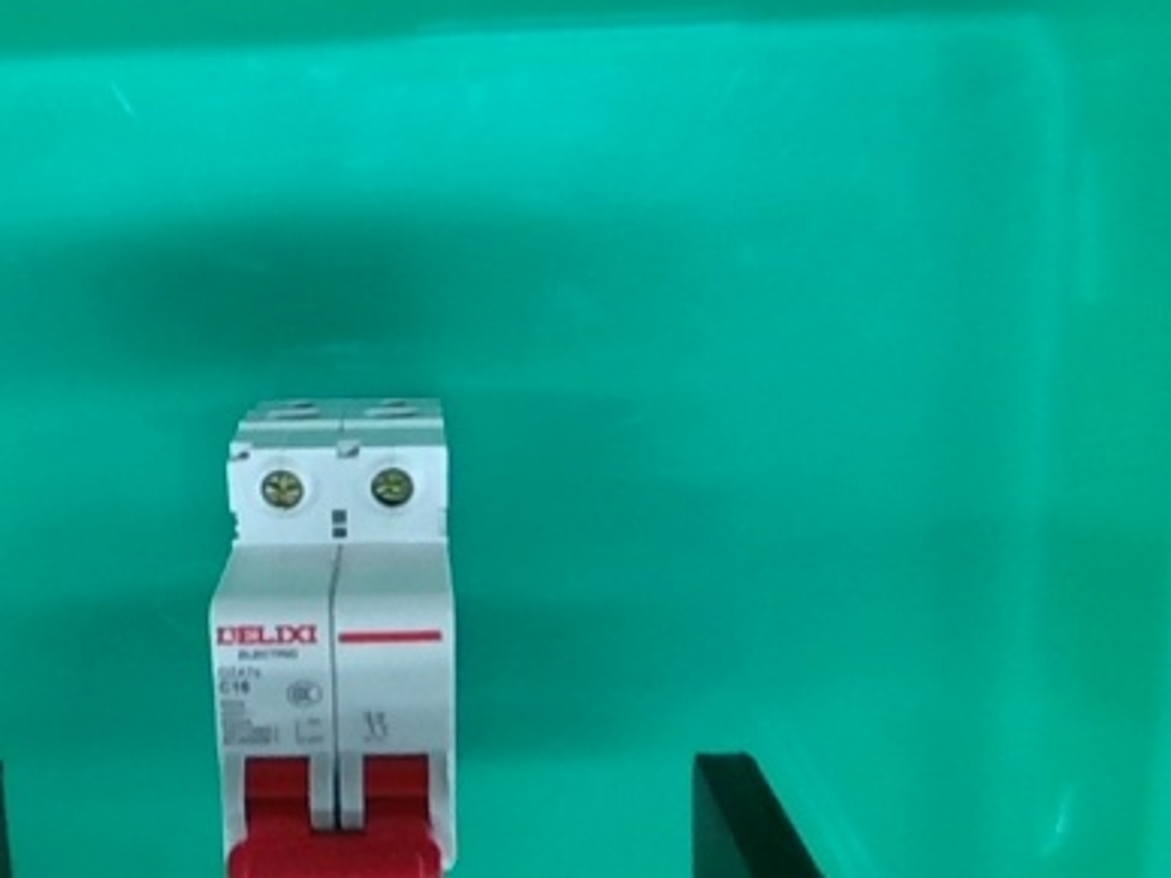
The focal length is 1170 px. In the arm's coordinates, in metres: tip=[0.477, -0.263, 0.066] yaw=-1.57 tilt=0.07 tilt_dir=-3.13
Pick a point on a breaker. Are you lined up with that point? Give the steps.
Breaker: at (336, 650)
Spot straight below the gripper: (353, 743)
Error right in the picture ≈ -0.002 m
Error up in the picture ≈ 0.014 m
Picture right, in the arm's axes = (cos(yaw), sin(yaw)) = (cos(-1.57), sin(-1.57)) = (0.001, -1.000)
Picture up, in the arm's axes = (-sin(yaw), cos(yaw)) = (1.000, 0.001)
Move = error right × picture right + error up × picture up = -0.002 × (0.001, -1.000) + 0.014 × (1.000, 0.001) = (0.014, 0.002) m
New position = tip + move = (0.477, -0.263) + (0.014, 0.002) = (0.491, -0.261) m
Distance to move = √(0.014² + 0.002²) = 0.014 m
Lined up (within 0.02 m)? 0.014 < 0.02, so yes
